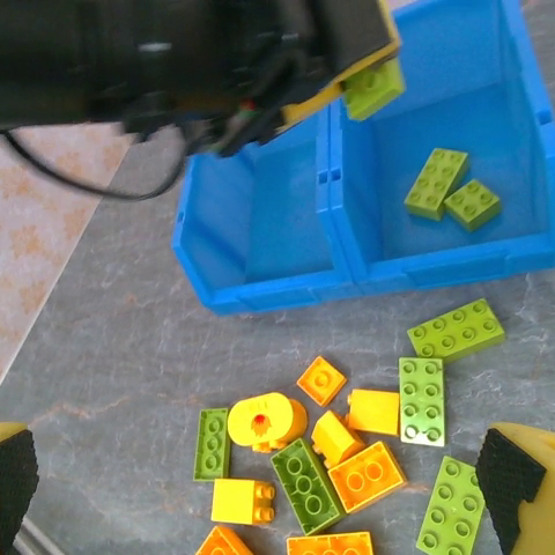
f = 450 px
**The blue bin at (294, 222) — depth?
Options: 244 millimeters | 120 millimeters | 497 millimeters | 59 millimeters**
497 millimeters

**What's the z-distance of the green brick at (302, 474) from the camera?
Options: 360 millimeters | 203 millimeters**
360 millimeters

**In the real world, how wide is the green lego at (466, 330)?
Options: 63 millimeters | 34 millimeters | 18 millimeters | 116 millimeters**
34 millimeters

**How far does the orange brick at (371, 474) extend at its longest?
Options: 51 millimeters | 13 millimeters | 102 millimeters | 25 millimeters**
51 millimeters

